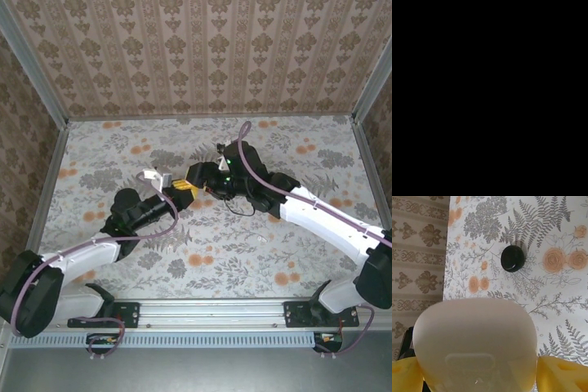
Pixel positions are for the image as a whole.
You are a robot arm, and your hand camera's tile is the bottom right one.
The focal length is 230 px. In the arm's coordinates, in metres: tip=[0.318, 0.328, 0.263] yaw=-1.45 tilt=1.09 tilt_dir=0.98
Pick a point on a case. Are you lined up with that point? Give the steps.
Case: pixel (475, 345)
Where the gripper would land, going straight down: (479, 367)
Error right in the image ≈ 0.013 m
Error up in the image ≈ 0.010 m
Image right, in the arm's axes = (cos(yaw), sin(yaw)) = (cos(-1.45), sin(-1.45)) = (0.121, -0.993)
Image up, in the arm's axes = (-sin(yaw), cos(yaw)) = (0.993, 0.121)
Move = error right × image right + error up × image up = 0.013 × (0.121, -0.993) + 0.010 × (0.993, 0.121) = (0.012, -0.012) m
Goal = tip + move = (0.318, 0.328) + (0.012, -0.012) = (0.330, 0.316) m
Length of the move = √(0.012² + (-0.012)²) = 0.017 m
Lined up (within 0.02 m)? 0.017 < 0.02, so yes
